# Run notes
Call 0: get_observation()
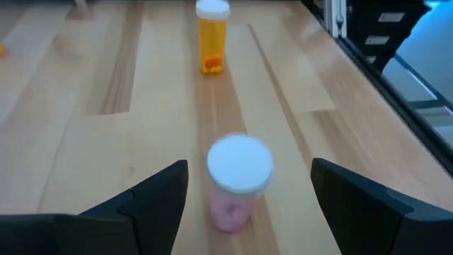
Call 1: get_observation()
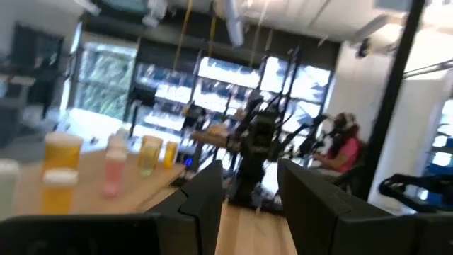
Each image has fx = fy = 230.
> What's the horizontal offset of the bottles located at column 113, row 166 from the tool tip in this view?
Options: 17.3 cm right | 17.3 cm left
17.3 cm left
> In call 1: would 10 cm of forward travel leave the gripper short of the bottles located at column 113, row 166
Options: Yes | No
Yes
